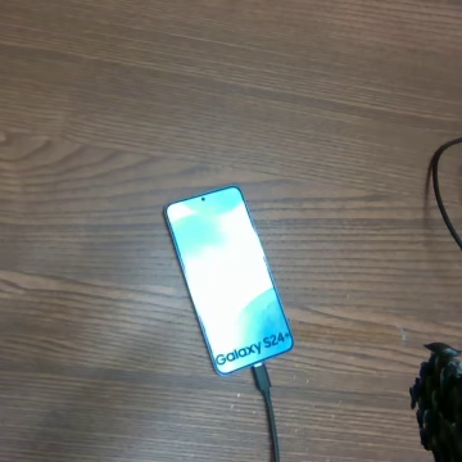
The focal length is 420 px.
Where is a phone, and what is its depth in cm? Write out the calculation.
Position in the image: (223, 263)
Edge pixels: (201, 193), (256, 362)
Apparent span = sqrt((256 - 201)**2 + (362 - 193)**2) = 178 px
Real span ~ 15.7 cm
Depth = focal length * real span / apparent span = 420 * 15.7 / 178 = 37.0 cm
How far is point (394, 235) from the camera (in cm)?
41.7
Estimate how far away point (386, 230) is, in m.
0.42
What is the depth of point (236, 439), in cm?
35.5
